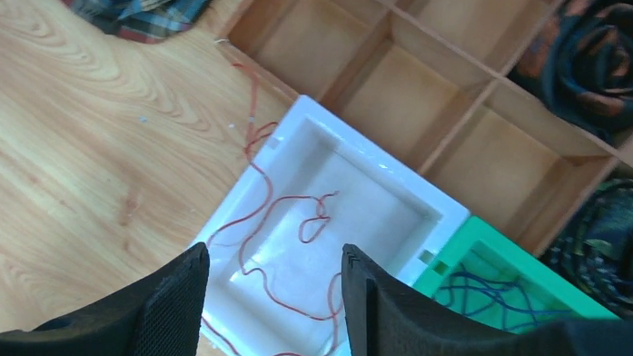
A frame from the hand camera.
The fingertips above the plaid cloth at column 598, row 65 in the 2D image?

No.

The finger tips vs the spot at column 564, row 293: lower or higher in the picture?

The finger tips are higher in the picture.

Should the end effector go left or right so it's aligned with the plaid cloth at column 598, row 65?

Right, I think.

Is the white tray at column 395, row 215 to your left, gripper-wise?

no

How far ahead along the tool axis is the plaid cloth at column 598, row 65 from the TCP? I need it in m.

About 0.129 m, forward only.

